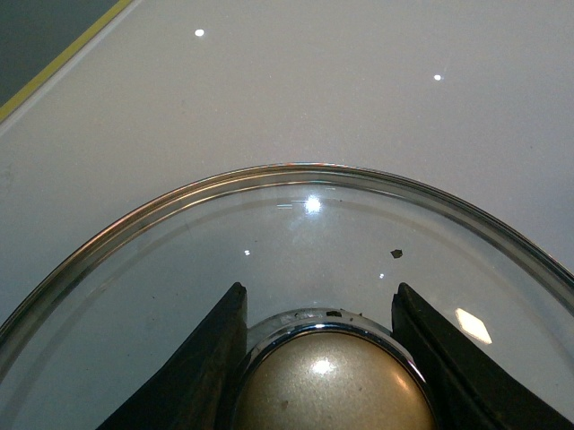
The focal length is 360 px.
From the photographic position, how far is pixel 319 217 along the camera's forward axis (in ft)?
0.56

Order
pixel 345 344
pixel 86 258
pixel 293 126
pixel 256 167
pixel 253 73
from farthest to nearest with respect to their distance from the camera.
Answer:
pixel 253 73 → pixel 293 126 → pixel 256 167 → pixel 86 258 → pixel 345 344

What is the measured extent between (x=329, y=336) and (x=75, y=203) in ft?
0.54

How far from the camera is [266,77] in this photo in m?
0.24

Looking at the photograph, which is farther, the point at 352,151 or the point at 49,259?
the point at 352,151

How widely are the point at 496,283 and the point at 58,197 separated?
217 mm

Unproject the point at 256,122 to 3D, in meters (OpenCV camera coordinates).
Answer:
(-0.017, -0.058, 0.214)

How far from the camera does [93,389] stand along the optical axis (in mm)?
138

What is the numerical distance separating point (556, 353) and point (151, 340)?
0.16m

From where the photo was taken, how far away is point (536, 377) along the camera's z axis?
134 mm

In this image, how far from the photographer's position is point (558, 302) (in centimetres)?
14.4

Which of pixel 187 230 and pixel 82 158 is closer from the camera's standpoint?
pixel 187 230

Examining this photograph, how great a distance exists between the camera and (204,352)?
0.228ft

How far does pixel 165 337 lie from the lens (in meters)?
0.15

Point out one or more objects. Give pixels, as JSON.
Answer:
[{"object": "glass lid", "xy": [295, 224]}]

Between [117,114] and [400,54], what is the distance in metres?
0.20

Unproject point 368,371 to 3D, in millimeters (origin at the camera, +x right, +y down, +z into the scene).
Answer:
(17, 31, 72)

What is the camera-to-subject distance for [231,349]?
7.6cm
